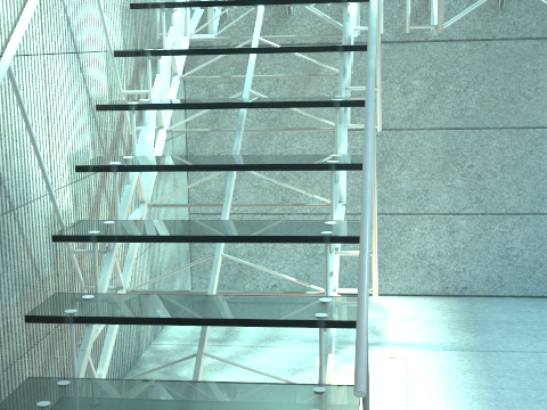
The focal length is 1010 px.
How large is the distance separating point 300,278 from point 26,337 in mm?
2339

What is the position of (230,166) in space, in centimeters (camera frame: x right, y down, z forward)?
(-12, -11, 283)

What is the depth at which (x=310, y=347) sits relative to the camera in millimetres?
4112

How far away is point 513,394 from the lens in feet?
11.6

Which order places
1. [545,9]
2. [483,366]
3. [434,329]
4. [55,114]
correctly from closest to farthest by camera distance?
[55,114], [483,366], [434,329], [545,9]

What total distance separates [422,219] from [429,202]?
0.09 m

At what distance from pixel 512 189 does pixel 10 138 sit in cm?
279

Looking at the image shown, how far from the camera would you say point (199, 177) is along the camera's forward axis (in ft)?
16.2

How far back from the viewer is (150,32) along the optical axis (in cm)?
424

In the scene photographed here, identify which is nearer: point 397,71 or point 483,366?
point 483,366

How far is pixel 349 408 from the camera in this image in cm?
225

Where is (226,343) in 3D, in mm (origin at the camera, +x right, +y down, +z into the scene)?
(-198, 579, 4194)

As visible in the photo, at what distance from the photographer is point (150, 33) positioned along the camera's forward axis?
424cm

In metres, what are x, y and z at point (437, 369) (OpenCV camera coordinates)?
(0.62, 0.62, 3.82)

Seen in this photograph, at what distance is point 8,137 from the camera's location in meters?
2.66

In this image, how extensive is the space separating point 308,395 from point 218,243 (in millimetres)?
658

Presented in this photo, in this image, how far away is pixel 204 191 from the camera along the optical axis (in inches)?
195

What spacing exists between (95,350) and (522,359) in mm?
1659

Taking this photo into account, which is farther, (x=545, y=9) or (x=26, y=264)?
(x=545, y=9)

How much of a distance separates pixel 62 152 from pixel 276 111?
1.90 metres

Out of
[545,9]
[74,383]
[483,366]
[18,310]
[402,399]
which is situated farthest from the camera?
[545,9]

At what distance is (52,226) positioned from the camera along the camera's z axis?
2994mm

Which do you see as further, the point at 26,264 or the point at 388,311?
the point at 388,311
